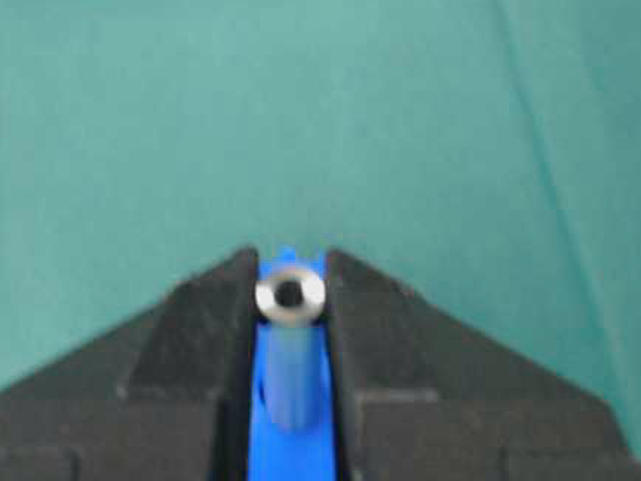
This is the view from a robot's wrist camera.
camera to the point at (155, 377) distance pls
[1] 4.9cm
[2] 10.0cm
[2] 10.0cm
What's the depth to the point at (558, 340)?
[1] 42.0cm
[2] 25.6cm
[2] 25.6cm
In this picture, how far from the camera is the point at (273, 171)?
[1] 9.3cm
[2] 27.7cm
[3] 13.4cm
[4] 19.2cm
[2] 27.7cm
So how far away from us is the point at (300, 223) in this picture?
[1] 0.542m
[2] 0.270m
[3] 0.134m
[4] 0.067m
[2] 0.270m
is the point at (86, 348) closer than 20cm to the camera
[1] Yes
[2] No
[1] Yes
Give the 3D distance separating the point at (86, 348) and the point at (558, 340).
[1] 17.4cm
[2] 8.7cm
[1] 17.4cm
